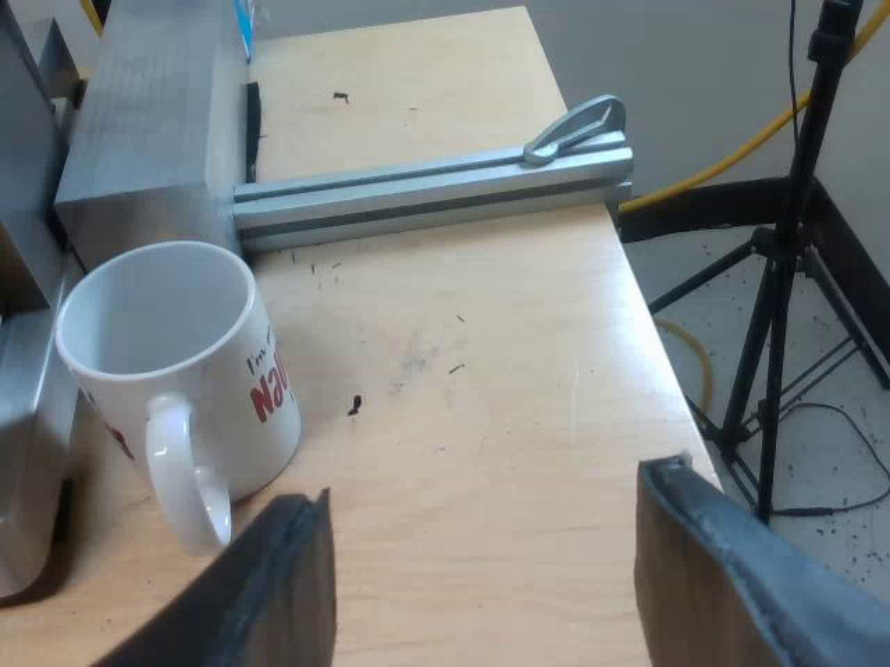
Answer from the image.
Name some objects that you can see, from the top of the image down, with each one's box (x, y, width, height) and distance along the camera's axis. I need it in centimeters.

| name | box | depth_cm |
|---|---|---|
| black tripod | [649, 0, 219, 522] | 95.5 |
| rectangular metal beam | [56, 0, 192, 268] | 45.6 |
| metal carabiner | [523, 94, 103, 71] | 52.5 |
| rectangular metal beam | [235, 131, 398, 121] | 49.7 |
| white mug | [56, 242, 244, 311] | 41.1 |
| yellow cable | [655, 318, 58, 96] | 149.9 |

